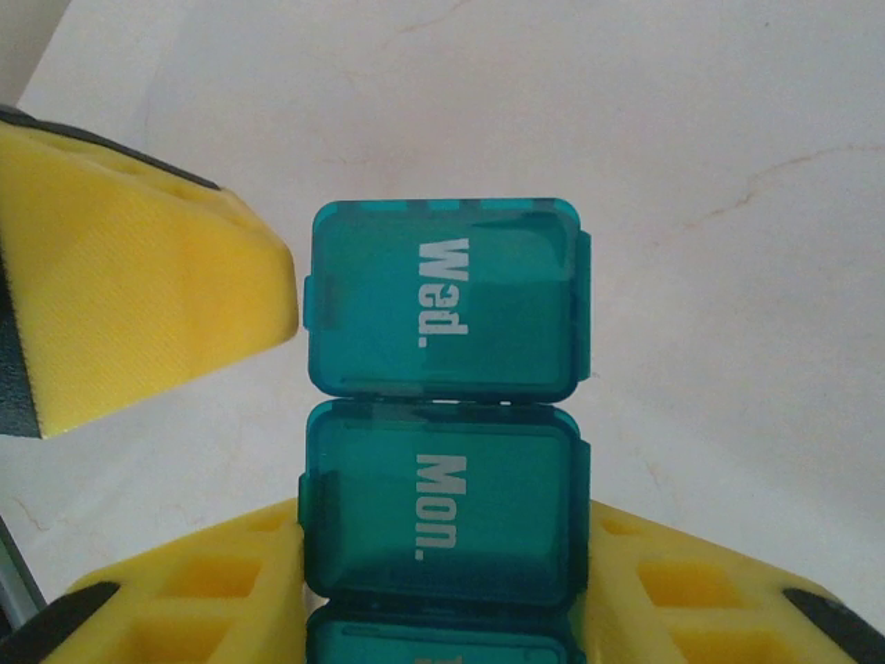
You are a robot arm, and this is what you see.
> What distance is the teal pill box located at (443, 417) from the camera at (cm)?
around 7.5 cm
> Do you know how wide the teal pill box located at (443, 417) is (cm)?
around 2.7 cm
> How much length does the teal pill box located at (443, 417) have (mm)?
around 41 mm
